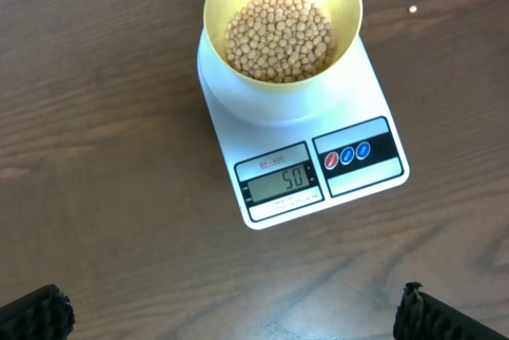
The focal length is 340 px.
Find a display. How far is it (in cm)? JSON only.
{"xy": [289, 180], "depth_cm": 30.5}
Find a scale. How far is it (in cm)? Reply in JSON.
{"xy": [310, 140], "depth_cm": 30.3}
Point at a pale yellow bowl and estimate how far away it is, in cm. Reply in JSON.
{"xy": [216, 20], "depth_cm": 27.8}
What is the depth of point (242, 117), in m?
0.302
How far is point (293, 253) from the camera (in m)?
0.313
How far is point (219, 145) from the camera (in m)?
0.311
